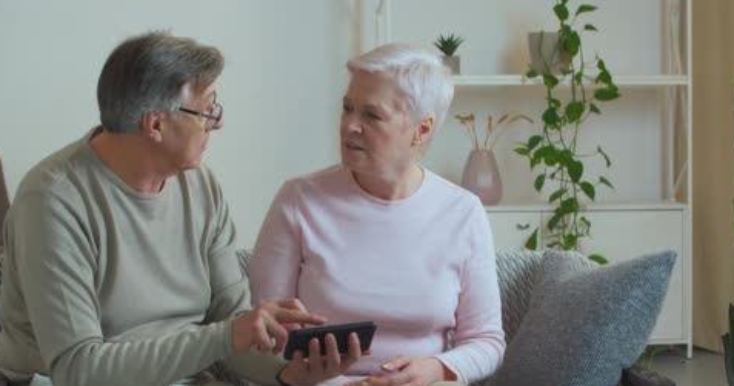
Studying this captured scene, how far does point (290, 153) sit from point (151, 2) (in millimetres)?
846

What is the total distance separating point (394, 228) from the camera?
2448 mm

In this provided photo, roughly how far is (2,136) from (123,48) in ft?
11.5

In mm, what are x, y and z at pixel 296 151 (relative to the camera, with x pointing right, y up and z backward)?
(-296, 174, -5444)

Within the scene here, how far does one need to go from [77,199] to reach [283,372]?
44cm

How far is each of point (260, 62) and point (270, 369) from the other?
3.37 metres

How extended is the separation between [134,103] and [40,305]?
0.36 metres

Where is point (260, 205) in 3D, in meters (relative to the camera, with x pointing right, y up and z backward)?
(-0.45, -0.05, -5.48)

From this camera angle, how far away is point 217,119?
223cm

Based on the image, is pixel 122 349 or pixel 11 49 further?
pixel 11 49

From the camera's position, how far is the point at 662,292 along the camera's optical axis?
2.41m

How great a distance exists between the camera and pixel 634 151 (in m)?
5.52

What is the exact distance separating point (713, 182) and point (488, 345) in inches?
124

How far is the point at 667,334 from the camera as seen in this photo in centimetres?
507

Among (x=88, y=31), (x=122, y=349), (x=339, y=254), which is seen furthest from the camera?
(x=88, y=31)

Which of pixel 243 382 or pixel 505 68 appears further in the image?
pixel 505 68

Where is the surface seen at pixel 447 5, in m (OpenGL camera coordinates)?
(0.33, 0.78, -5.40)

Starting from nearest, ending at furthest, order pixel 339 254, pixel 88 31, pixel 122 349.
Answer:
pixel 122 349 → pixel 339 254 → pixel 88 31

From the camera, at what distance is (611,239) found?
5.07 metres

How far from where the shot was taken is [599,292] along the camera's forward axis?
2.38 m

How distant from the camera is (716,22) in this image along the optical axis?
5.24 metres

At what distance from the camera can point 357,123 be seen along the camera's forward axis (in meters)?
2.41

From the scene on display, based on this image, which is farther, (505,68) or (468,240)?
(505,68)
